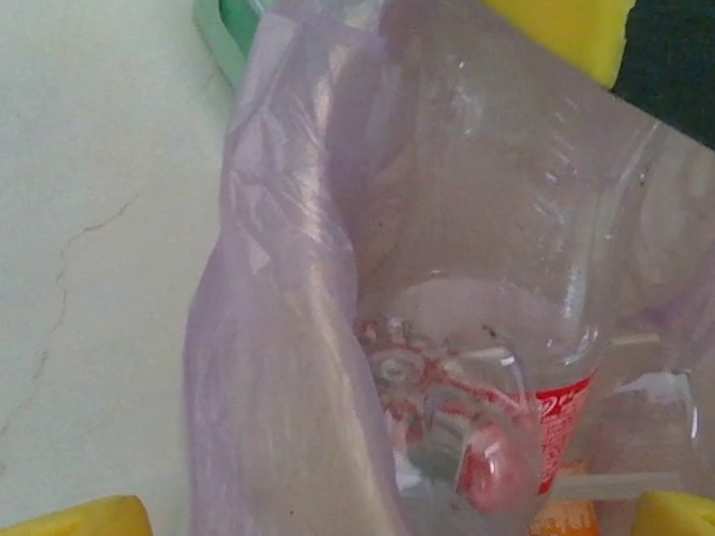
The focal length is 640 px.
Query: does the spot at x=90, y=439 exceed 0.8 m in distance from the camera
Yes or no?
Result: no
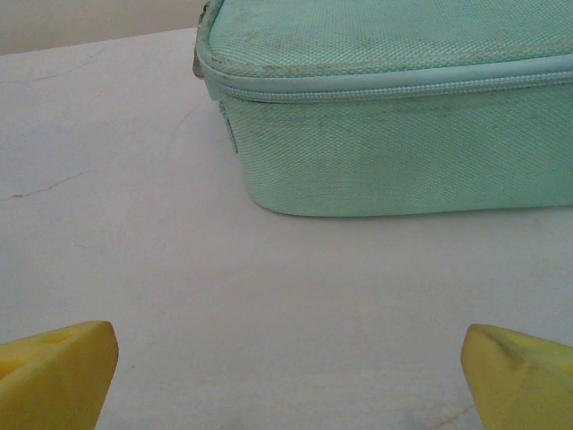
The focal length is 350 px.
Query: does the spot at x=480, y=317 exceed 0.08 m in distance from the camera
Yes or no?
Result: yes
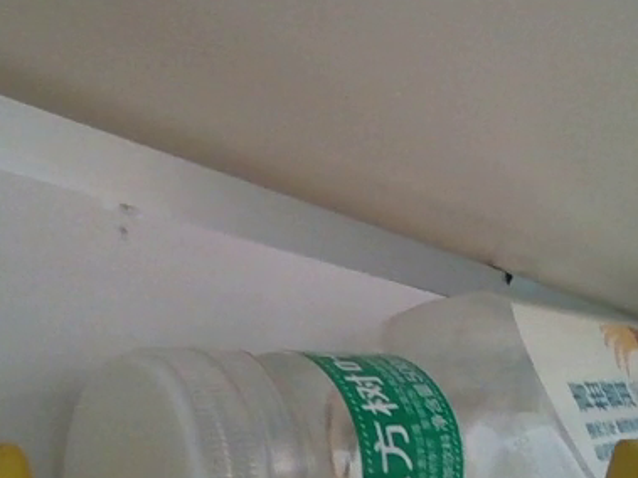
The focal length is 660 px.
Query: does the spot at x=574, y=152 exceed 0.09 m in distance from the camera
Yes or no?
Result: yes
